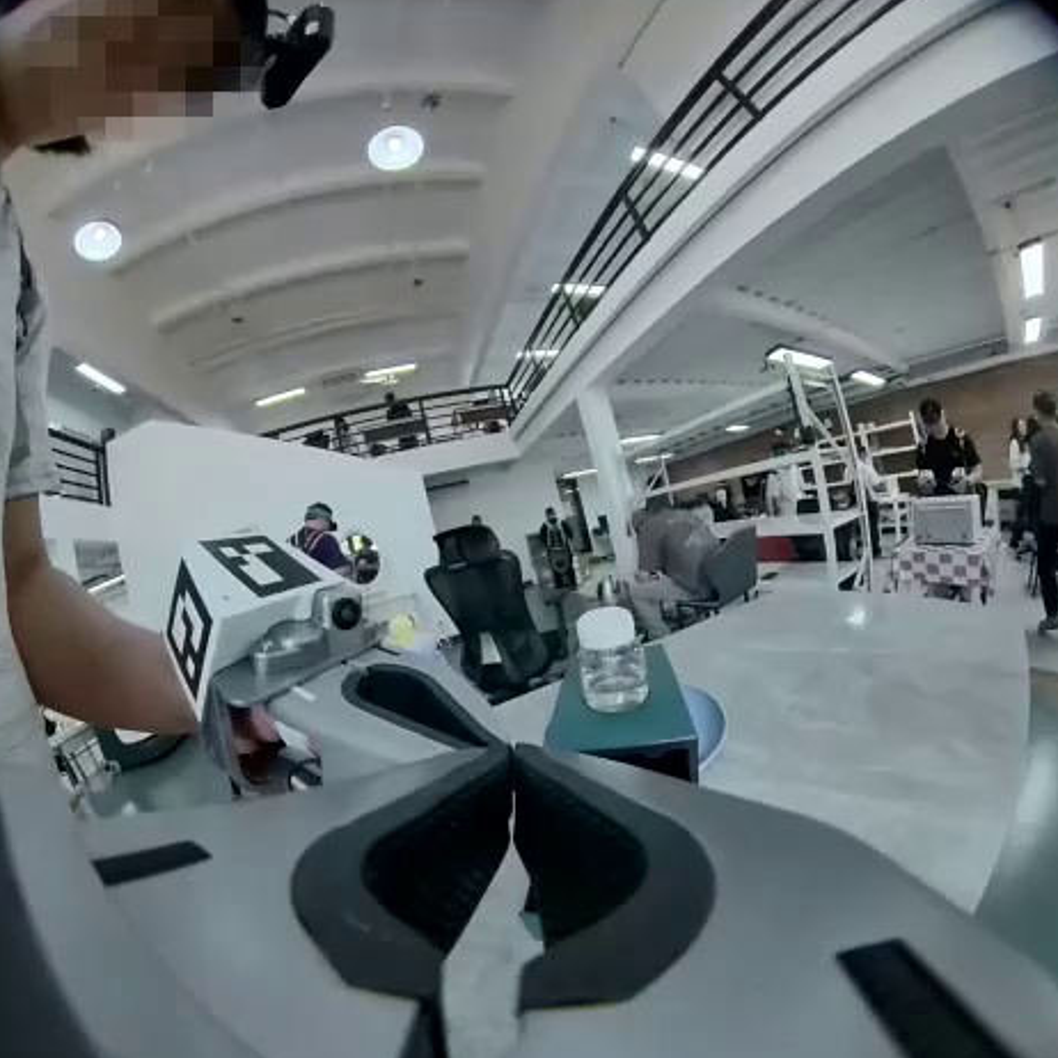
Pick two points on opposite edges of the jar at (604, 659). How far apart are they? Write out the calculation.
Actual size ≈ 7.4 cm
Edges: (581, 662), (644, 654)
Size in pixels = √((644 - 581)² + (662 - 654)²) = 64 px
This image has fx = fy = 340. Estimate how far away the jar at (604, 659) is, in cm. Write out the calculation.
Distance = focal length × actual size / size in pixels = 340 × 7.4 / 64 = 39.3 cm
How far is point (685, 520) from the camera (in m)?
2.111
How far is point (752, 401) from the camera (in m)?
1.825
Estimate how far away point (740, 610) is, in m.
0.818
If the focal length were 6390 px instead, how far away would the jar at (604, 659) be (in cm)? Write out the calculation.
Distance = focal length × actual size / size in pixels = 6390 × 7.4 / 64 = 738.8 cm
